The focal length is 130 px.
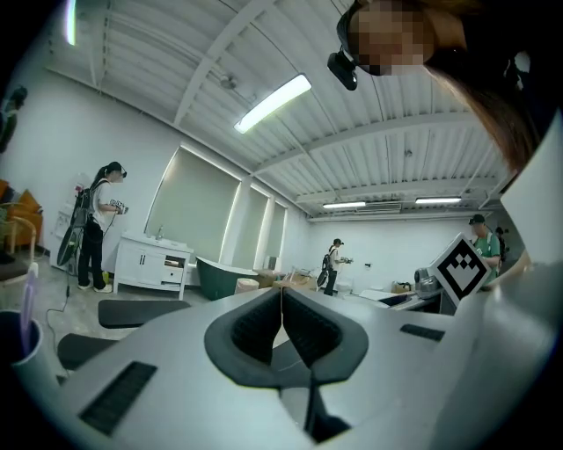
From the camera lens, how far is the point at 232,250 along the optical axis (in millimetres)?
3251

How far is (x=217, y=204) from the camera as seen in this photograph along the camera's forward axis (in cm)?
305.4

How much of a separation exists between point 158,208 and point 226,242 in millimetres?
1702

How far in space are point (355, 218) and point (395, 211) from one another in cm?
138.5

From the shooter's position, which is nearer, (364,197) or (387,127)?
(387,127)

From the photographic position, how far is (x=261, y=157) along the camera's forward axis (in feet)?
10.139

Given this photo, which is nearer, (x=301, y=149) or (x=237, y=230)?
(x=301, y=149)

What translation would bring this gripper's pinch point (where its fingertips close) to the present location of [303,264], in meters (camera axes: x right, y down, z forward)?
(0.934, 1.753, 5.453)

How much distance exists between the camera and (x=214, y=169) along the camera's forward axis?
9.600ft

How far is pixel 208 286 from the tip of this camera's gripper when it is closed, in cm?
278.5

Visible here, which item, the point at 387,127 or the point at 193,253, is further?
the point at 193,253

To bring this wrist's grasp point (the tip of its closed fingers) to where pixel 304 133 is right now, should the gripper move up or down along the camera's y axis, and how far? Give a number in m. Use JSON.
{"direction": "up", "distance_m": 1.736}

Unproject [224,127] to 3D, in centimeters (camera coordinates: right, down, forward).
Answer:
(-115.6, -194.9, 220.5)

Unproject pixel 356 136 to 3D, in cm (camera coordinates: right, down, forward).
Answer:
(120.4, -140.8, 175.5)

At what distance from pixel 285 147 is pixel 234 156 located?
1.257 m

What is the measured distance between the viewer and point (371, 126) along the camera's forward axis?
1602 millimetres

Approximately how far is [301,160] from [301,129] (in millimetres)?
876

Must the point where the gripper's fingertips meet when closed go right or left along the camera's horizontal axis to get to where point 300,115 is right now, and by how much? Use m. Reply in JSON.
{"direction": "right", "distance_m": 0.293}

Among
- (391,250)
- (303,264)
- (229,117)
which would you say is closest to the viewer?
(229,117)

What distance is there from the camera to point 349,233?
4778mm

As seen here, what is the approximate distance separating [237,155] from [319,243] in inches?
172.82

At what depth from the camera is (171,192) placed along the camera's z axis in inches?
87.46

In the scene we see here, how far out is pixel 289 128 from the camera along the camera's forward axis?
6.976 ft

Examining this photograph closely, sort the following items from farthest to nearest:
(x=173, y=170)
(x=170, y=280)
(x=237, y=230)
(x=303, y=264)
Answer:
(x=303, y=264) > (x=237, y=230) > (x=173, y=170) > (x=170, y=280)

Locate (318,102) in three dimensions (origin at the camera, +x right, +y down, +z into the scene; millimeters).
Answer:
(530, -1798, 1523)

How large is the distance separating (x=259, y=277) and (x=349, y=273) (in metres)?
3.399

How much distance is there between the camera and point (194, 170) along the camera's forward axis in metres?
2.566
